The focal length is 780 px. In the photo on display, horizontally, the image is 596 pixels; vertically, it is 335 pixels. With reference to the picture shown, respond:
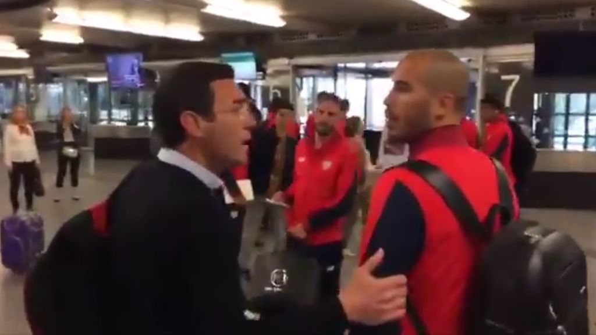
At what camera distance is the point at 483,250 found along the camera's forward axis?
5.46 feet

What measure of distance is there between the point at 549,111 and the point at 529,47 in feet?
3.43

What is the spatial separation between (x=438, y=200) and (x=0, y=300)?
4.72 metres

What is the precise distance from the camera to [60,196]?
463 inches

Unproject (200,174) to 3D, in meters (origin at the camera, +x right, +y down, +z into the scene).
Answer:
(-0.17, 0.01, 1.37)

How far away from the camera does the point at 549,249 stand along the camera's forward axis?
5.33 feet

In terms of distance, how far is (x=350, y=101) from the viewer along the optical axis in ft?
48.1

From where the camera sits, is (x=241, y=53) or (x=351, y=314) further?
(x=241, y=53)

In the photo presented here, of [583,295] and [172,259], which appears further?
[583,295]

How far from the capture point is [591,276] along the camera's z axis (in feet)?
21.6

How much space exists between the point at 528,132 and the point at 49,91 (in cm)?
1705

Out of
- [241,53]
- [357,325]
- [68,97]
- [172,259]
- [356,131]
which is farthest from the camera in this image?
[68,97]

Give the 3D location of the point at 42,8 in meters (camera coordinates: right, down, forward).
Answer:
(-3.61, -2.25, 11.05)

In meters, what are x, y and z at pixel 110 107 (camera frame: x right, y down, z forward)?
(-4.97, -1.58, 20.64)

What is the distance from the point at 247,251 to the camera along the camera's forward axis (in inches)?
254

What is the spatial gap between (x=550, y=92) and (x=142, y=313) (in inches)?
453

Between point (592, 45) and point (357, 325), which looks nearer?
point (357, 325)

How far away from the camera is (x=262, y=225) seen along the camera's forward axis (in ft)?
25.3

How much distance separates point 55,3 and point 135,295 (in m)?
10.9

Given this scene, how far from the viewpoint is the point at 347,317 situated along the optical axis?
4.27ft

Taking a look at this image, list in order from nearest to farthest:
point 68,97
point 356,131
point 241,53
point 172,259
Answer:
point 172,259 → point 356,131 → point 241,53 → point 68,97

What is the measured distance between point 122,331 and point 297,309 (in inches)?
11.5

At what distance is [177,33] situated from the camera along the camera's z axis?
52.0 feet
